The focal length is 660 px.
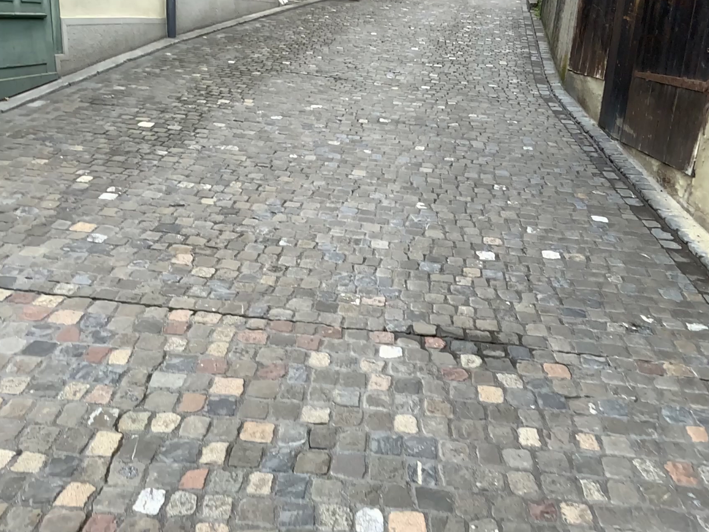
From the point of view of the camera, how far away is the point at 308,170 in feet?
14.1

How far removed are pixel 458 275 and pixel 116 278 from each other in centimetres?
155

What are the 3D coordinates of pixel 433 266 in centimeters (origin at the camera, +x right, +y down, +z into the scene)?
(38, 0, 321)

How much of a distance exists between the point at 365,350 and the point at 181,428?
752 mm

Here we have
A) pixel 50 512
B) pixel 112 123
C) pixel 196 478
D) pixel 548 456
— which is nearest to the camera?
pixel 50 512

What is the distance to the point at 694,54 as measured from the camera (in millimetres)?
4041

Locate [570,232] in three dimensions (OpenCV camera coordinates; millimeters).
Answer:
(1219, -191, 3742)

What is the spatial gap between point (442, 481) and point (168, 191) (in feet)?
8.06

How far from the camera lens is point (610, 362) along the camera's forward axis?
258 centimetres

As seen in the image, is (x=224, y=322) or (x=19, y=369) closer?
(x=19, y=369)

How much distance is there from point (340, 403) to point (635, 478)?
94 centimetres

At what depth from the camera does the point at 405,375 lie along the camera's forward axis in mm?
2394

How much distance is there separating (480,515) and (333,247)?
1.72 metres

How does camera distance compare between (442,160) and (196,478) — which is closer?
(196,478)

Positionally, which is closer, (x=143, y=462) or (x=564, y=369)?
(x=143, y=462)

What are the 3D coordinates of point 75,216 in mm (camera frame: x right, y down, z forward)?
(-1418, -251, 3367)

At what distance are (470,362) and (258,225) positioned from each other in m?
1.45

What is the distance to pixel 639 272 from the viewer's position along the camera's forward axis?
3332mm

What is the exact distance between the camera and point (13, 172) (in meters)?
3.94

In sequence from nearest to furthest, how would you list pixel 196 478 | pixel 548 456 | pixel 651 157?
pixel 196 478 → pixel 548 456 → pixel 651 157

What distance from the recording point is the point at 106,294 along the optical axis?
2.73 metres

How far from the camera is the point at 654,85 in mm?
4528

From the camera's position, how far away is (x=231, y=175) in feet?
13.4
